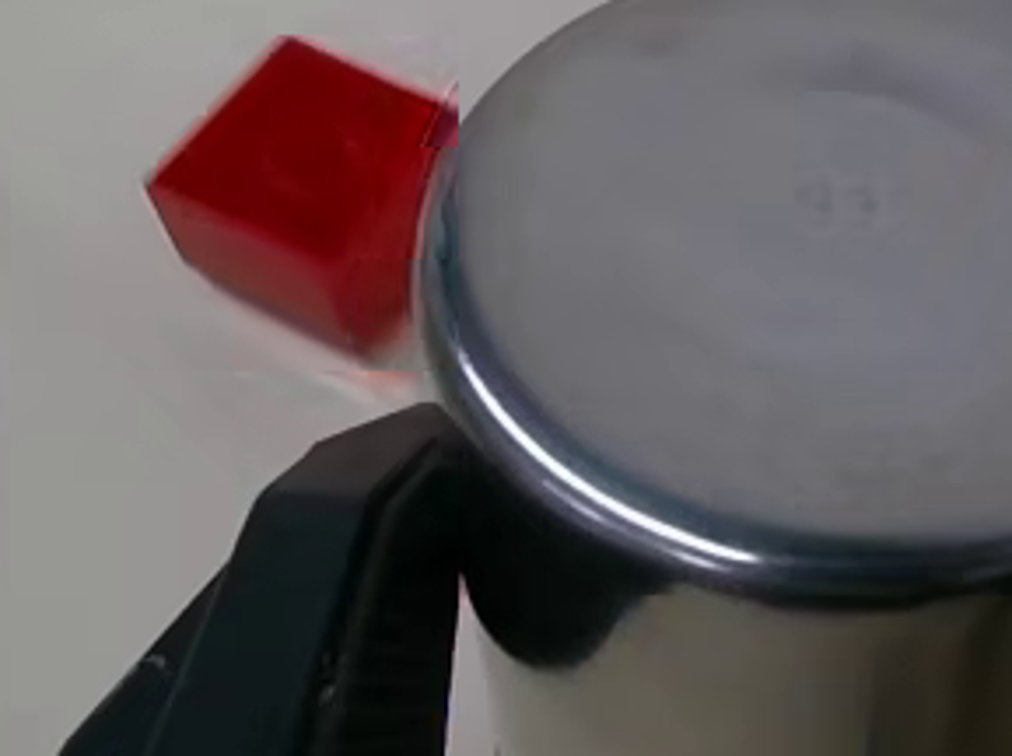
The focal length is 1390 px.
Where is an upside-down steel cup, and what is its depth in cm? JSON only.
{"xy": [831, 390], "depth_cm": 7.5}
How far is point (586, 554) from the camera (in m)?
0.072
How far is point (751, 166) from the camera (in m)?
0.088
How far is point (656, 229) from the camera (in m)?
0.084
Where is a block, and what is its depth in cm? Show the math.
Position in the image: (299, 190)
Edges: (263, 313), (353, 62)
Size in the image = √((353 - 263)² + (313 - 62)²) = 267 px
Physical size ≈ 3.9 cm
Depth = focal length · physical size / size in the image = 1390 · 3.9 / 267 = 20.3 cm
